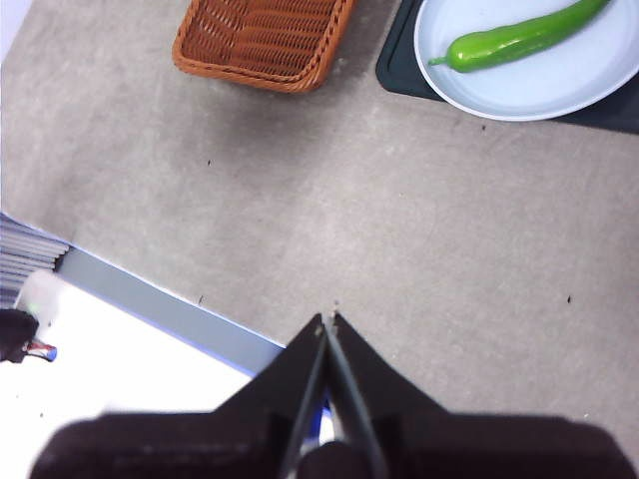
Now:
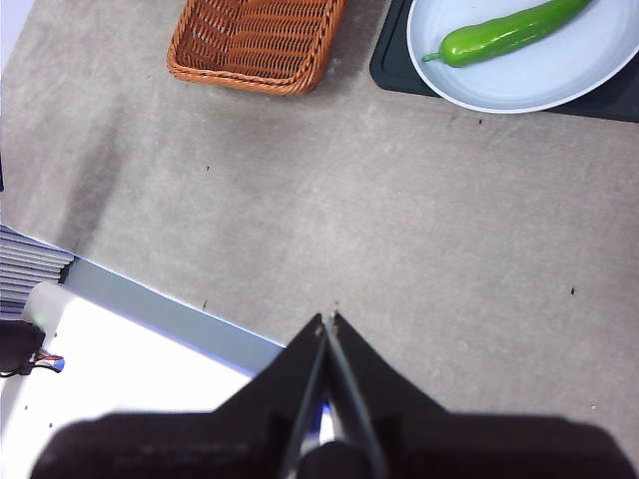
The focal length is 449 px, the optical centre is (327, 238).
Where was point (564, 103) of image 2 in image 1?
[569, 113]
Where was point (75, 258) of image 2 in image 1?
[71, 248]
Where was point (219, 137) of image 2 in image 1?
[221, 132]
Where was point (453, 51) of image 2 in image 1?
[460, 56]
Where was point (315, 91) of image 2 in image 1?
[319, 90]
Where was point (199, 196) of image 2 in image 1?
[199, 190]
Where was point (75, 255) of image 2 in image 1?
[71, 245]
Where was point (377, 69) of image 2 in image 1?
[383, 71]
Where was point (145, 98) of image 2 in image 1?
[148, 90]
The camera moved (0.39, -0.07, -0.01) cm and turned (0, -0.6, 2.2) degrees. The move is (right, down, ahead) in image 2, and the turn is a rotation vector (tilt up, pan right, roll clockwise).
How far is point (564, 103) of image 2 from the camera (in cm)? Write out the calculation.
Match in image 1: (569, 113)
Lens distortion: small
Without the rotation = (569, 113) rotated by (0, 0.6, -2.2) degrees = (570, 103)
Shift in x = 570 - 564 = 6 px, too small to triangulate
Depth by eye ≈ 38.0 cm
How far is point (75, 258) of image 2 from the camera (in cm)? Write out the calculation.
Match in image 1: (71, 248)
Lens distortion: small
Without the rotation = (71, 248) rotated by (0, 0.6, -2.2) degrees = (78, 258)
Shift in x = 78 - 75 = 3 px, too small to triangulate
Depth by eye ≈ 58.3 cm
